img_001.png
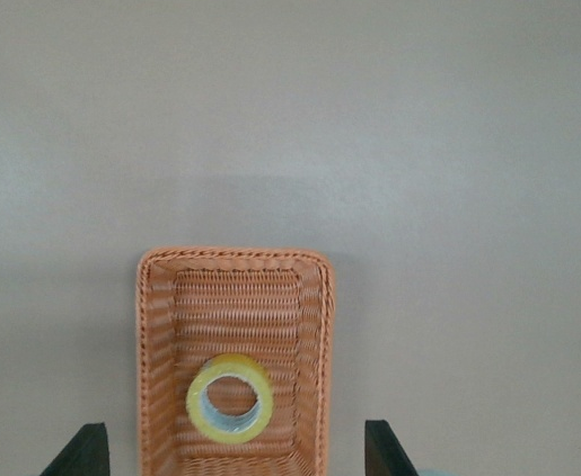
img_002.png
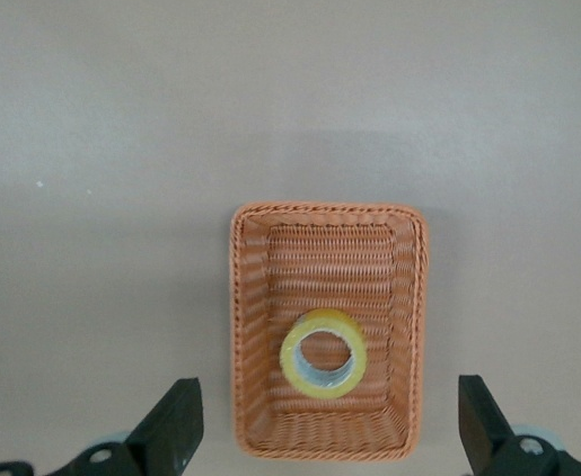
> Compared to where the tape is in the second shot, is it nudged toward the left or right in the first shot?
left
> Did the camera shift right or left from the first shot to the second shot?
left
